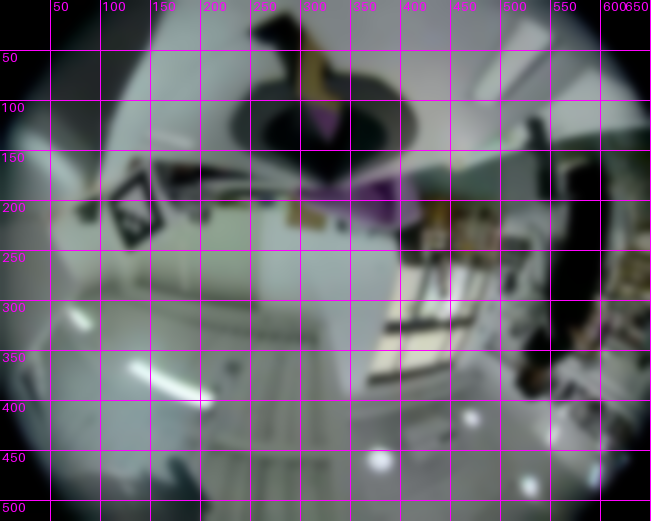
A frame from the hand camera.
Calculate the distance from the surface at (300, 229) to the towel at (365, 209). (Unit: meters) 2.28
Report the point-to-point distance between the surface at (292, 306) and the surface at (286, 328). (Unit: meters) 0.39
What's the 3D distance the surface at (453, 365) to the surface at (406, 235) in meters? 5.49
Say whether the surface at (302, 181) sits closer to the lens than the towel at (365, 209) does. yes
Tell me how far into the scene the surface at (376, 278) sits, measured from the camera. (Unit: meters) 2.60
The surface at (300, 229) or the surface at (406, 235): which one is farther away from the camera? surface at (300, 229)
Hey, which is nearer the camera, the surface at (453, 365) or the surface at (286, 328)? surface at (286, 328)
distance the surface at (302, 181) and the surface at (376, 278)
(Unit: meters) 2.65
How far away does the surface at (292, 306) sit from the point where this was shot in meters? 2.55
